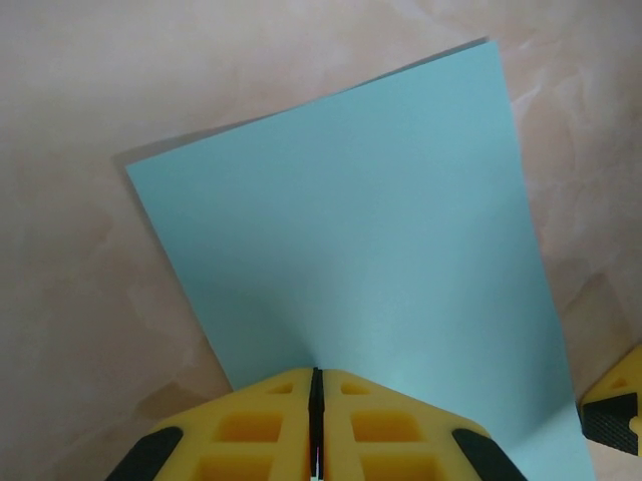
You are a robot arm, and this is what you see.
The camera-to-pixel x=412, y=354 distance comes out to 104 mm.
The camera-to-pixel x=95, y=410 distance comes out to 78 mm.
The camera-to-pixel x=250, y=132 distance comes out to 83 mm.
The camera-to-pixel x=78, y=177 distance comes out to 73 mm.
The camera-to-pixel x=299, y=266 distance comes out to 90 mm.
